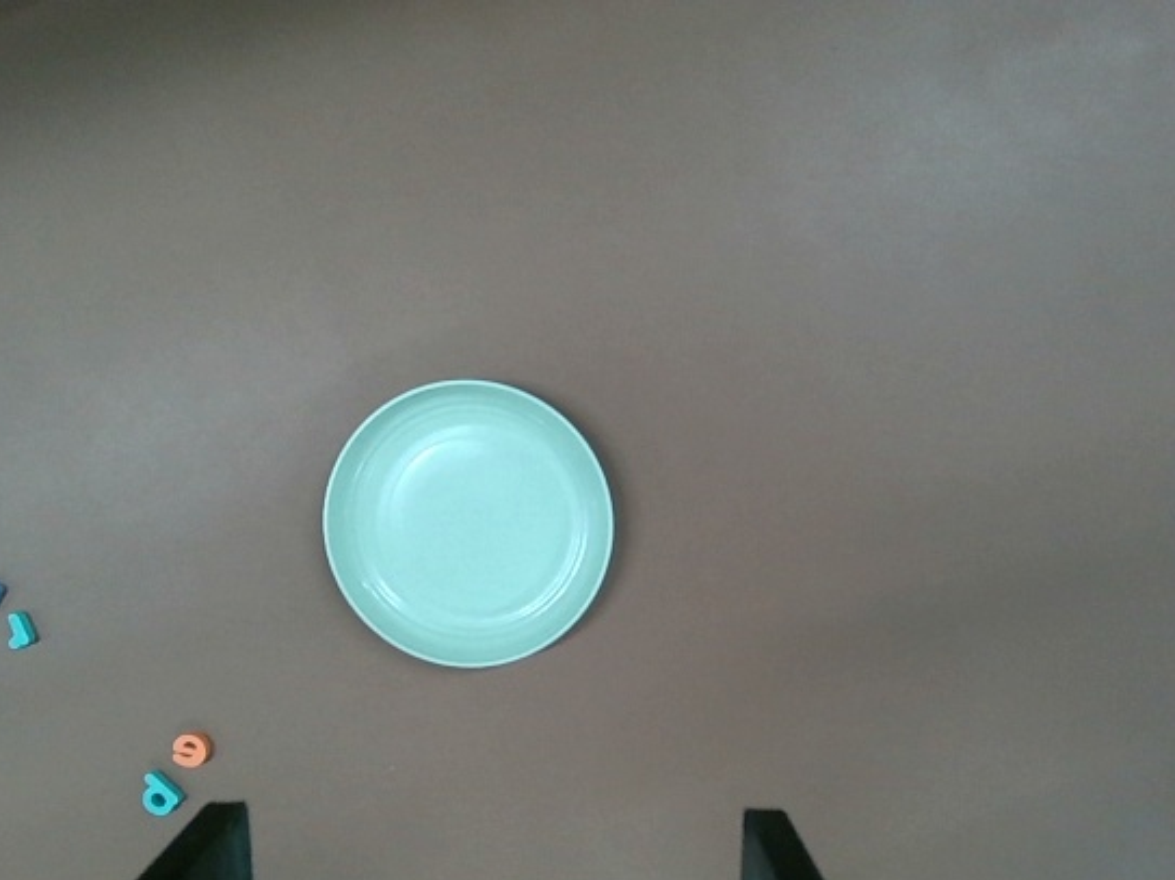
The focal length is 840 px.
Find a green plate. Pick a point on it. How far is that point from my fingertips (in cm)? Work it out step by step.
Where the fingertips would meet: pixel (504, 827), depth ≈ 16.4 cm
Green plate: pixel (470, 526), depth ≈ 59.5 cm
Ahead = object depth − fingertip depth = 59.5 − 16.4 = 43.1 cm
Right of the fingertips ≈ -5.2 cm
Down from the fingertips ≈ -5.7 cm
Total distance = √(ahead² + right² + down²) = √(43.1² + (-5.2)² + (-5.7)²) = 43.8 cm
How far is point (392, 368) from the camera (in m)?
0.59
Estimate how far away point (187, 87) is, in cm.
56.9
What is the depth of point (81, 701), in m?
0.63
